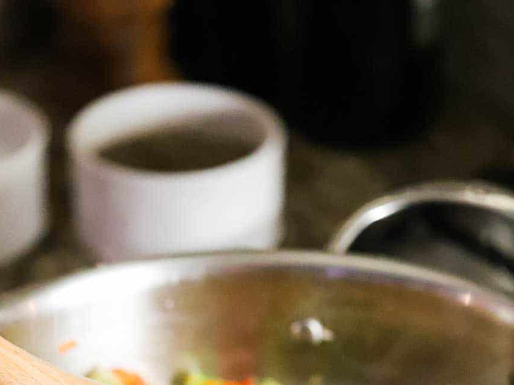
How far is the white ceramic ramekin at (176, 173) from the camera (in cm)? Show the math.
Endpoints: (68, 173), (285, 173)
Physical size ~ 8.0 cm
Apparent size = 285 - 68 = 217 px
Focal length ~ 2510 px
Depth = focal length * physical size / apparent size = 2510 * 8.0 / 217 = 92.5 cm
